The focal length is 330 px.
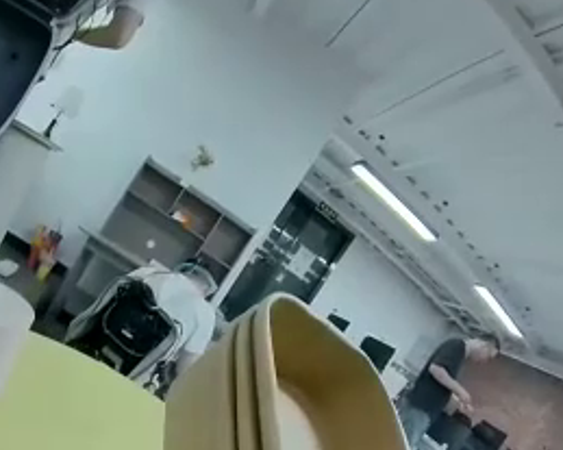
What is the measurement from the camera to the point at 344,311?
14.023 feet

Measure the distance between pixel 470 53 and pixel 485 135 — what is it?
67.6 centimetres

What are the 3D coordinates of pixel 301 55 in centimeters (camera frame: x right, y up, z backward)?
(16.2, 122.5, -238.5)

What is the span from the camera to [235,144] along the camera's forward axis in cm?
219.0

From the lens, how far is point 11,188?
55.60 inches

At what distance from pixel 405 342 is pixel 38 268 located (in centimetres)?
462.5

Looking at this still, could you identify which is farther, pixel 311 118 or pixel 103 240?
pixel 311 118

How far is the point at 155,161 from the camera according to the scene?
1984mm

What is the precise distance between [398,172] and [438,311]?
2655mm

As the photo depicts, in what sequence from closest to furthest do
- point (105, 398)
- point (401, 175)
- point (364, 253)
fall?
1. point (105, 398)
2. point (401, 175)
3. point (364, 253)

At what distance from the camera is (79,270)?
1613 mm

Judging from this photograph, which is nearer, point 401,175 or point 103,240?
point 103,240

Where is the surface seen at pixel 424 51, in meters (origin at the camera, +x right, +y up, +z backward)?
(0.917, 1.131, -2.060)

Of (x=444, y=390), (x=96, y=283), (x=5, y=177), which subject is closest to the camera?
(x=5, y=177)

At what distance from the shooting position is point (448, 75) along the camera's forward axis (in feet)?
6.906

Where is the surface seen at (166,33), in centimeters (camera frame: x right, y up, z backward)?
(-70.6, 131.3, -206.9)

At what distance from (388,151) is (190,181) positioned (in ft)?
6.642

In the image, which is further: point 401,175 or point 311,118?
point 401,175

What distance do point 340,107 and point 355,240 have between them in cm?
223.0

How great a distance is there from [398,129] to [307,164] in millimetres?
1047

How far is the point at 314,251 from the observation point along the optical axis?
438.9 centimetres

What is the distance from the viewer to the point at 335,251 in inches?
175.30

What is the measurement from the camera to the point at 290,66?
7.711 feet
